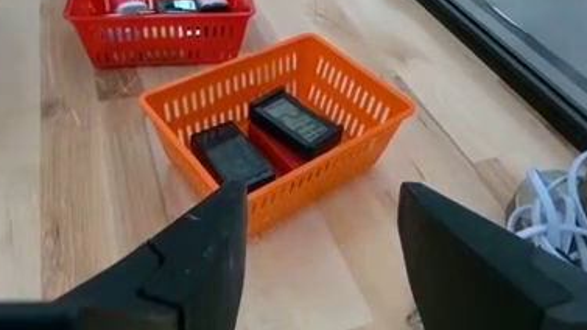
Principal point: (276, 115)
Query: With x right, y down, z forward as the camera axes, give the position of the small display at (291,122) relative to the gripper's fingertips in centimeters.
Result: (0.0, -1.4, 25.1)
